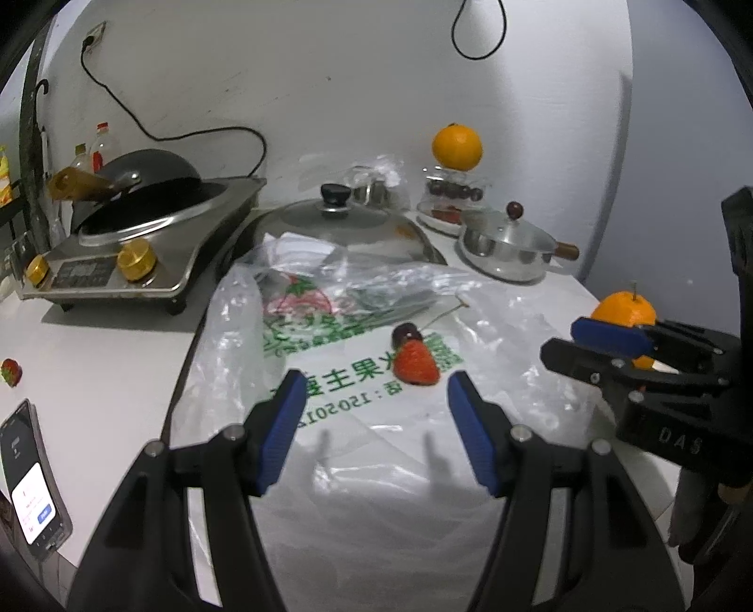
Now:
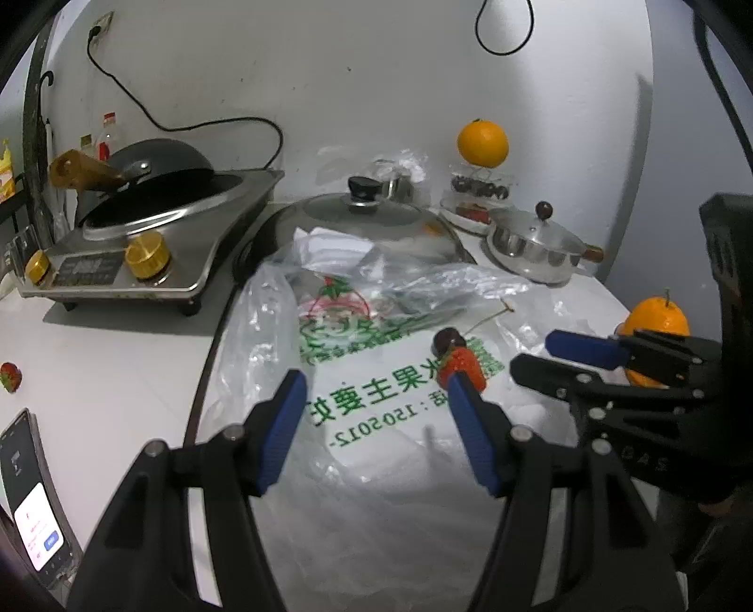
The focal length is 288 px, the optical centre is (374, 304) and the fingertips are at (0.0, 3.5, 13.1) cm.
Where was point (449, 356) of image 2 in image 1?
[401, 348]
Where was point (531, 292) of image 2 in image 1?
[485, 288]
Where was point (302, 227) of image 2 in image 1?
[271, 232]
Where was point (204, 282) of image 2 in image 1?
[185, 283]
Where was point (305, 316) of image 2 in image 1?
[274, 312]
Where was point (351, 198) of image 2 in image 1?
[324, 204]
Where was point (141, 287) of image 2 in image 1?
[131, 288]
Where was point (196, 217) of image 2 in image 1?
[182, 224]
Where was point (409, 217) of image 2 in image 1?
[378, 221]
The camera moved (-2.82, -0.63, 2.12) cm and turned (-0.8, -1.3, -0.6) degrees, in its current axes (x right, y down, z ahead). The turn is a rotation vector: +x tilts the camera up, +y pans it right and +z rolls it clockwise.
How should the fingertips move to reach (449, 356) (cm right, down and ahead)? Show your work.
Match in image 1: (401, 348)
Lens distortion: small
Without the rotation = (401, 348) rotated by (0.8, 1.3, 0.6) degrees = (407, 344)
Shift in x = 407 - 449 = -42 px
Pixels from centre = 407 - 374 = 33 px
Depth = (focal length × move right - pixels from centre × move ahead) / shift = (288 × (-2.82) - 33 × 2.12) / (-42) = (-812.16 - 69.96) / (-42) = -882.12 / (-42) = 21.0 cm
Right of the camera ≈ 5.7 cm
Down from the camera ≈ 3.9 cm
Offset = (right, down, depth) - fingertips = (5.7, 3.9, 21.0) - (0.0, 3.5, 13.1) = (5.7, 0.4, 7.9) cm
Between the fingers? no
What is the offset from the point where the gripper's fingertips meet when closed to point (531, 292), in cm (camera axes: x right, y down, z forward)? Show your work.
Match in image 1: (485, 288)
Lens distortion: too large to triangulate
Depth ≈ 22.7 cm
Right of the camera ≈ 13.8 cm
Down from the camera ≈ -1.1 cm
Offset = (right, down, depth) - fingertips = (13.8, -1.1, 22.7) - (0.0, 3.5, 13.1) = (13.8, -4.6, 9.6) cm
Between the fingers? no
